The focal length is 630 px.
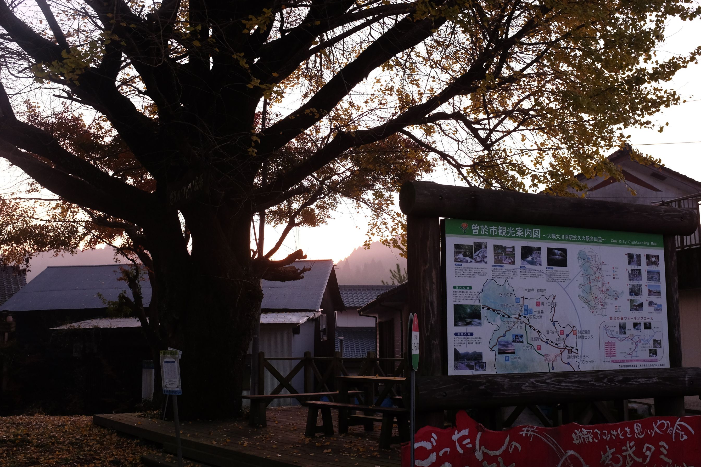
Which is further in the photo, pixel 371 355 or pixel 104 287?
pixel 104 287

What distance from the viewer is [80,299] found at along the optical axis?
25391 mm

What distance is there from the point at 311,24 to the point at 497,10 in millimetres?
2828

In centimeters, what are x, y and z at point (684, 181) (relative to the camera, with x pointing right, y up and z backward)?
(1116, 173, -2112)

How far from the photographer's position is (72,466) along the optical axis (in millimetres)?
8522

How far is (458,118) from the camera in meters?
10.9

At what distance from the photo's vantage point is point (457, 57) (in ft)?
34.0

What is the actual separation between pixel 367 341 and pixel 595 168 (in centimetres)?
3145

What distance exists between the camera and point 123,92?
10.4 metres

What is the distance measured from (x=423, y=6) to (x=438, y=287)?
438 centimetres

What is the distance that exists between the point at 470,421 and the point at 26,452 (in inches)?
270

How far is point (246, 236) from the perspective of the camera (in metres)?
11.0

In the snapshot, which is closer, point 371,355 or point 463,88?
point 463,88

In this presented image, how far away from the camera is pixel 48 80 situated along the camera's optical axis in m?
8.09

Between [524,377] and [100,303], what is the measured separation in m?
21.7

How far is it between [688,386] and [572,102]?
4179mm

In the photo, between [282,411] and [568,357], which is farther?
[282,411]

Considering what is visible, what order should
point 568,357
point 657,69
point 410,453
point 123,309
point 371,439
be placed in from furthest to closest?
point 123,309 > point 657,69 > point 371,439 > point 568,357 > point 410,453

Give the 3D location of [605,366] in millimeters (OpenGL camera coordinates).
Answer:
(2779, -1459, -6866)

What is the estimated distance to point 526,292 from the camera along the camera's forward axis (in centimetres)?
650

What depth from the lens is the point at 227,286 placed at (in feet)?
33.6

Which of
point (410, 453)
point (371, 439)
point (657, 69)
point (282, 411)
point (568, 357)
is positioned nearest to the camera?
point (410, 453)

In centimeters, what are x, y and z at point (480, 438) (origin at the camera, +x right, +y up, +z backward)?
(124, -196, -599)
